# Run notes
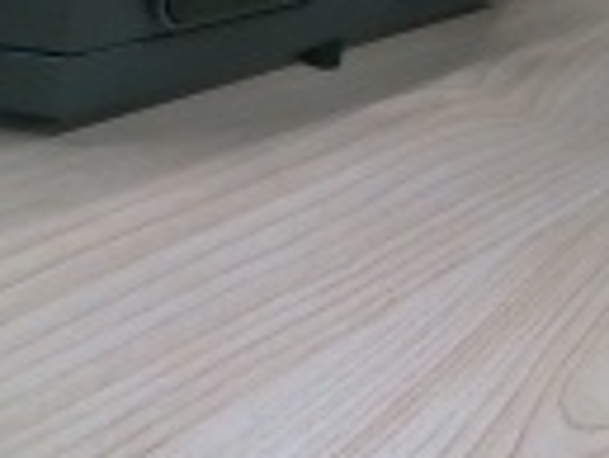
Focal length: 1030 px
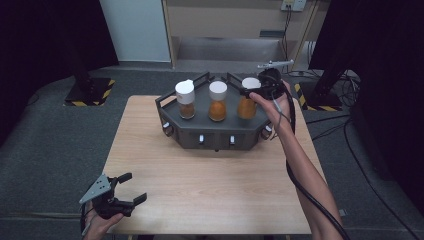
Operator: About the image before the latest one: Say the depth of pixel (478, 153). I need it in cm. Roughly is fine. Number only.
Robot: 37
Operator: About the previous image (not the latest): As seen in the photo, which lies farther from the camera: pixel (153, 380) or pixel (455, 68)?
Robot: pixel (455, 68)
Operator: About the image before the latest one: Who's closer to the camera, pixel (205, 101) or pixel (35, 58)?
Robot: pixel (35, 58)
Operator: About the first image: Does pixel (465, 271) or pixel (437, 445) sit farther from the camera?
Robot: pixel (465, 271)
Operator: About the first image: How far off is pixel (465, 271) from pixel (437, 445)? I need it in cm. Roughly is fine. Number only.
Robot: 8
